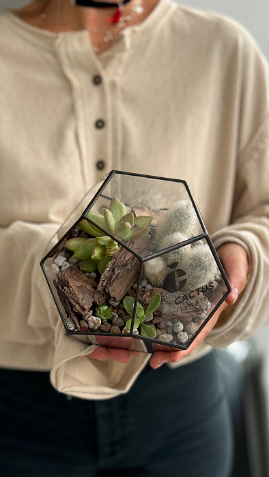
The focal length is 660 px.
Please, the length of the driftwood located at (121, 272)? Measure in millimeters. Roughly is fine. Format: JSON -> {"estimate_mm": 86}
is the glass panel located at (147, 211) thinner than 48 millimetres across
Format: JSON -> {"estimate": false}
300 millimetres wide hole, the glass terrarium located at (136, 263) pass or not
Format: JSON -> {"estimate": true}
